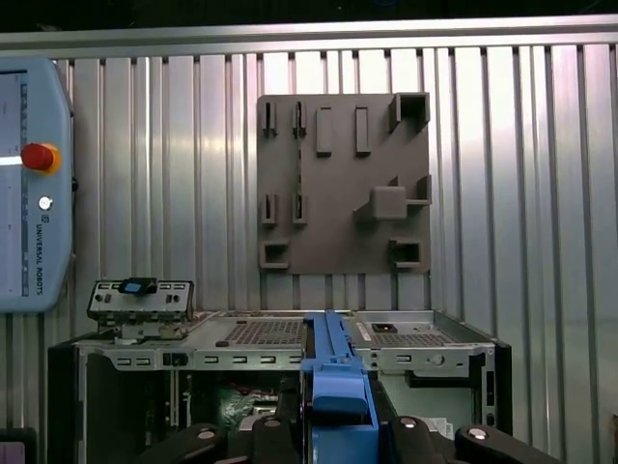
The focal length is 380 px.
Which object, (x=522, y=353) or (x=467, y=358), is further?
(x=522, y=353)

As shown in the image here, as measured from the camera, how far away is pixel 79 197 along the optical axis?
46.9 centimetres

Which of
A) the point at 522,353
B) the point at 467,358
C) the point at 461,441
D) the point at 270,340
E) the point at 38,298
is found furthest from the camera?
the point at 522,353

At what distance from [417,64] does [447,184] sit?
15.4 centimetres

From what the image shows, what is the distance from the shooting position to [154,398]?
44.6 centimetres

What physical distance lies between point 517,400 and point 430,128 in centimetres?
34.9

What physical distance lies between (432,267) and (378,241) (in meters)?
0.075

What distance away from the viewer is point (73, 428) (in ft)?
0.968

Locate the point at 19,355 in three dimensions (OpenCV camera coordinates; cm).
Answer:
(-35.8, 14.6, 46.7)

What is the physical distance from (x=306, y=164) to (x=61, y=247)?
295mm

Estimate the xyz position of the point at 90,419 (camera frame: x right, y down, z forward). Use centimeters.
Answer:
(-17.7, 14.7, 30.6)

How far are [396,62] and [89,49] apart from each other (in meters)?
0.384

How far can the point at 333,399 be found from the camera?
0.118 meters

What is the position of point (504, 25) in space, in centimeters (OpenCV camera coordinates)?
(24.2, -26.1, 46.7)

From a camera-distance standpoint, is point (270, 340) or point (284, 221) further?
point (284, 221)

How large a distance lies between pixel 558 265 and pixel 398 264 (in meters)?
0.212

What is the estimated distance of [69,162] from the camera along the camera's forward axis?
0.430m

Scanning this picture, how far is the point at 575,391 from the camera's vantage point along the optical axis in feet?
1.509

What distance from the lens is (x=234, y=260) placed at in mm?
465

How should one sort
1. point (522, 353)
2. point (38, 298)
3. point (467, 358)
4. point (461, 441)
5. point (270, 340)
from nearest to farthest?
1. point (461, 441)
2. point (467, 358)
3. point (270, 340)
4. point (38, 298)
5. point (522, 353)

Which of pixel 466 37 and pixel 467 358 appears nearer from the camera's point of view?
pixel 467 358

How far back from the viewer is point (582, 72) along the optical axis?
47.0cm

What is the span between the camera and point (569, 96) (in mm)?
467
